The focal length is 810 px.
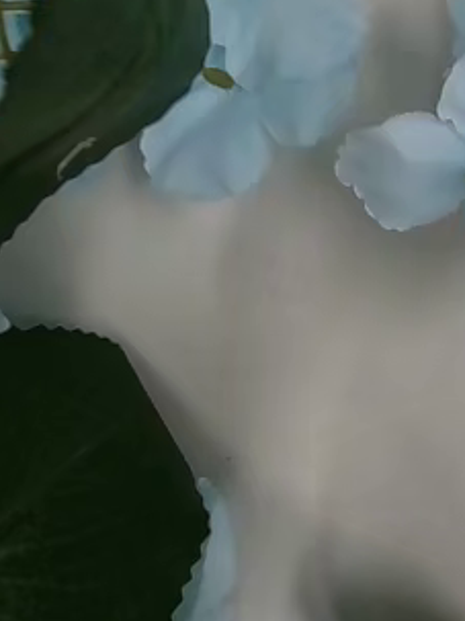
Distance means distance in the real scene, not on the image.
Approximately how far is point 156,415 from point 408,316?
2.77 inches

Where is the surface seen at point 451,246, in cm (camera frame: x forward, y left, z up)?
(20.3, -5.3, 1.6)

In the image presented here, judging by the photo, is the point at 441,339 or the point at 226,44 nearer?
the point at 226,44

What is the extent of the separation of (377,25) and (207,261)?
0.235 feet

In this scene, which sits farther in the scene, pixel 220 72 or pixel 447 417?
pixel 447 417

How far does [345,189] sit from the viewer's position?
7.95 inches

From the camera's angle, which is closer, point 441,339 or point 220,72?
point 220,72

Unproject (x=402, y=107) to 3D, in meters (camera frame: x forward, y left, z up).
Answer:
(0.194, -0.040, 0.048)

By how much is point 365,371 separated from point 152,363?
0.057 metres

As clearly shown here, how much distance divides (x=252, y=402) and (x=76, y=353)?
1.96 inches

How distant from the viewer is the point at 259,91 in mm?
181

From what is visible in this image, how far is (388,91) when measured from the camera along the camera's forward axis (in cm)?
19.3

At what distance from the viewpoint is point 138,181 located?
0.209 m

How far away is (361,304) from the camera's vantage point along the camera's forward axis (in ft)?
0.690

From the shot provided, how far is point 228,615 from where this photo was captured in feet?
0.777

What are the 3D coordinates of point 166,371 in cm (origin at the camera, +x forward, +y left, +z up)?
(22.5, 1.8, -1.7)

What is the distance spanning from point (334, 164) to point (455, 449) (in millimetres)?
81

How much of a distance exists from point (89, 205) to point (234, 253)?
41 millimetres

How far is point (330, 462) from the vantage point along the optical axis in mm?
226

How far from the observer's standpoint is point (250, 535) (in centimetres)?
23.7

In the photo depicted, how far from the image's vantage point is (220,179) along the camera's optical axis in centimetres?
18.9
